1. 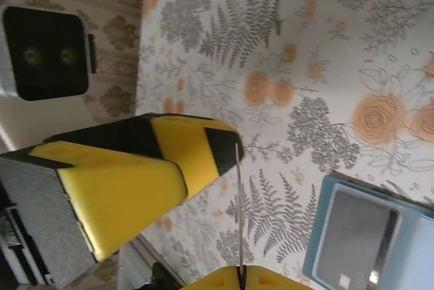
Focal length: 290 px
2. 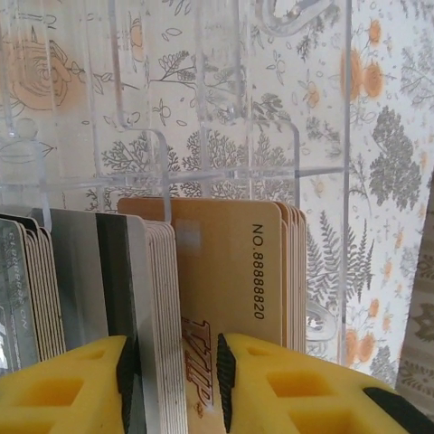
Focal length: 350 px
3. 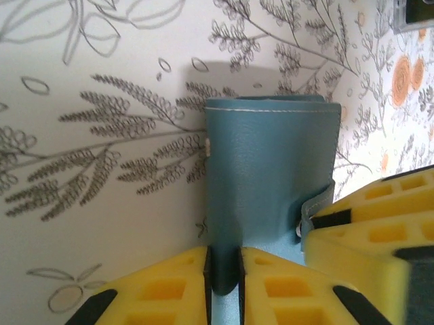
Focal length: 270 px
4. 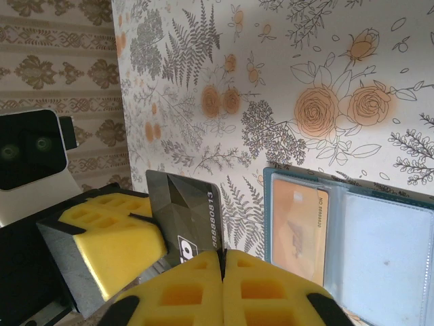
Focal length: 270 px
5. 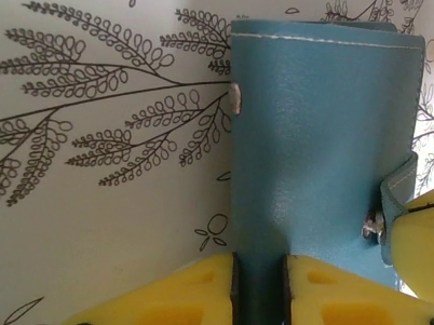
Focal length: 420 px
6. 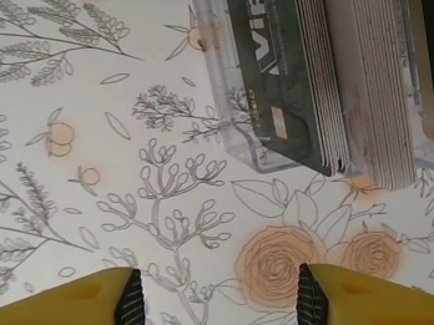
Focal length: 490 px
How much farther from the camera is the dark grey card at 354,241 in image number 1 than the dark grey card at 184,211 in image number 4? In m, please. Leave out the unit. 0.140
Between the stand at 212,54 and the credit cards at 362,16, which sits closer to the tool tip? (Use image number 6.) credit cards
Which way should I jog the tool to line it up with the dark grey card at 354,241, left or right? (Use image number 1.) right
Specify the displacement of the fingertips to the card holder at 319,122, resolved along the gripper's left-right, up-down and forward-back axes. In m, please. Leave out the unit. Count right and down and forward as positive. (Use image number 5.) (0.012, -0.033, 0.010)
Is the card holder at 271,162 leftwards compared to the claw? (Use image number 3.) no
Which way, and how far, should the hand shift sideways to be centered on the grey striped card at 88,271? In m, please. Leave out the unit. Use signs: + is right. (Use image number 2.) -0.024
